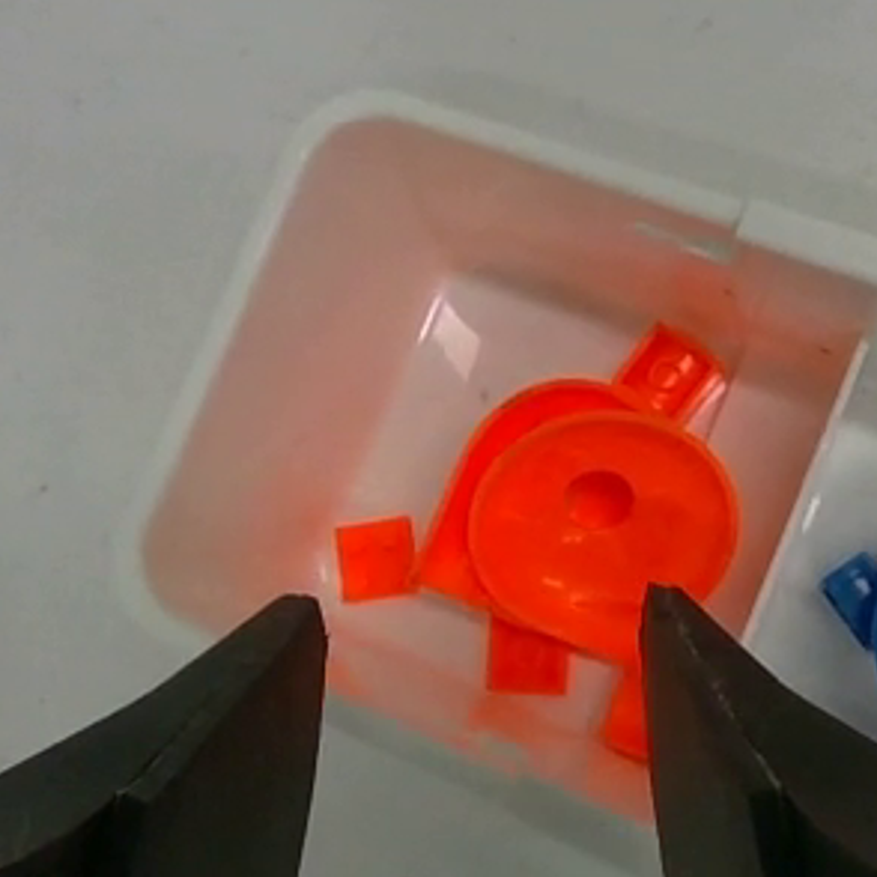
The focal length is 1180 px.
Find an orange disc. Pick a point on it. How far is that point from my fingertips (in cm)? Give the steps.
Where the fingertips would meet: pixel (480, 617), depth ≈ 14.9 cm
Orange disc: pixel (607, 508), depth ≈ 21.4 cm
Ahead = object depth − fingertip depth = 21.4 − 14.9 = 6.5 cm
Right of the fingertips ≈ 2.1 cm
Down from the fingertips ≈ -1.1 cm
Straight-line distance = √(ahead² + right² + down²) = √(6.5² + 2.1² + (-1.1)²) = 6.9 cm
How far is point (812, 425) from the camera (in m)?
0.226
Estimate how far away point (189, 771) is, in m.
0.091
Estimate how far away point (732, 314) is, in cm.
20.8
